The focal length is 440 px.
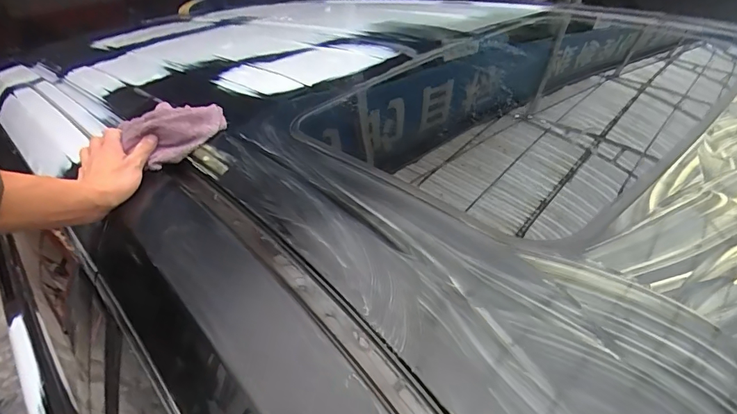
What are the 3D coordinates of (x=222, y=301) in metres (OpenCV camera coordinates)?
(-0.136, 0.087, 0.405)

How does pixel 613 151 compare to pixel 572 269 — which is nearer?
pixel 572 269

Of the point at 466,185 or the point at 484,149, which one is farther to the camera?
the point at 484,149

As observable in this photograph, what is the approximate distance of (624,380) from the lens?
0.335 metres

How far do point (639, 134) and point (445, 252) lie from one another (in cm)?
138.0

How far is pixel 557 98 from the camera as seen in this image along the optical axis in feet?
5.360

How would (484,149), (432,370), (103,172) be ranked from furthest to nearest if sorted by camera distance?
(484,149) > (103,172) > (432,370)

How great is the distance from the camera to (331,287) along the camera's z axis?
1.361ft

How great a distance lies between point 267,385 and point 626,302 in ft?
1.030

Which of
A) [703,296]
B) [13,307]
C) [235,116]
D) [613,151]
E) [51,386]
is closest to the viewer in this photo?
[703,296]

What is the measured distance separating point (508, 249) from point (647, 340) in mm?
134

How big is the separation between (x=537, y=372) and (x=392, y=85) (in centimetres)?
132.5

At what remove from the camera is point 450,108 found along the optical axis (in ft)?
5.308

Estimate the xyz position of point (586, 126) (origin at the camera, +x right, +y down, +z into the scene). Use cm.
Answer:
(85.4, -31.8, 171.1)

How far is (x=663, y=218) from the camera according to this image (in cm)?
45.0

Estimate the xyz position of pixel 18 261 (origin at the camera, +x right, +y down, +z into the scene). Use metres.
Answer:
(-1.008, 0.157, 1.256)

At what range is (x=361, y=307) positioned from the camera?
393 millimetres

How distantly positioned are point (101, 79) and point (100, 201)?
71.4 cm

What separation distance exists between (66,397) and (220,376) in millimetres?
851

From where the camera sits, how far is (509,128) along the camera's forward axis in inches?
66.50

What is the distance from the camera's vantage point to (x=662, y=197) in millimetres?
473

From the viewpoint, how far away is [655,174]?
0.515 metres

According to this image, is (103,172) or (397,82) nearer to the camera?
(103,172)
